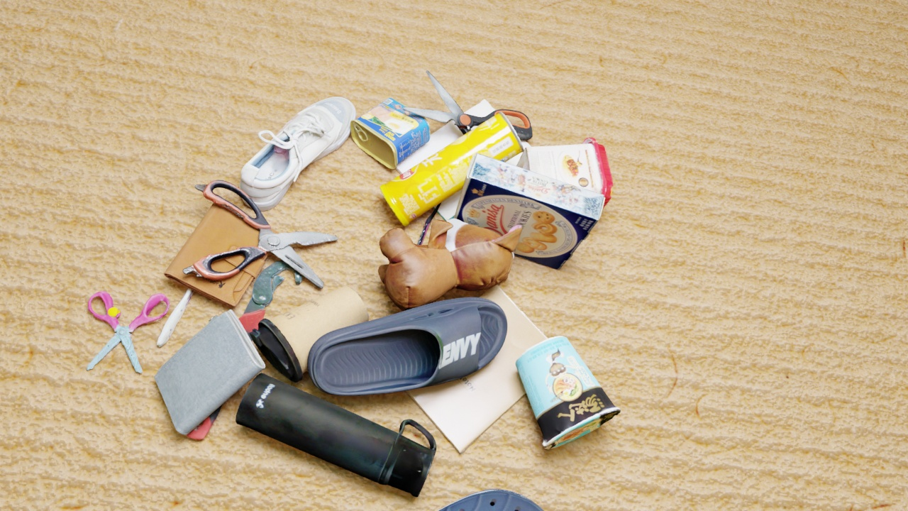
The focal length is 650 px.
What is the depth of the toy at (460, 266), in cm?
90.2
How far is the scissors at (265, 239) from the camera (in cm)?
91.4
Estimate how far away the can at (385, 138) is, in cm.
103.3
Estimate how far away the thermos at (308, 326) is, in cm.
85.9
